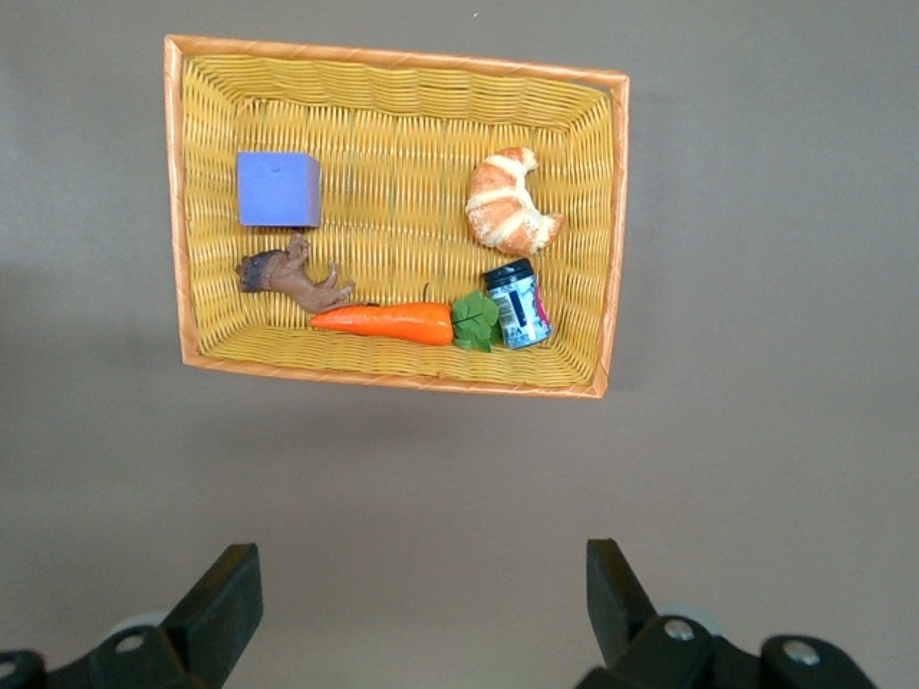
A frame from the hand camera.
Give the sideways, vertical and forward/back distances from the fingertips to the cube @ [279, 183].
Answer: Left 14.6cm, then up 16.5cm, then forward 34.3cm
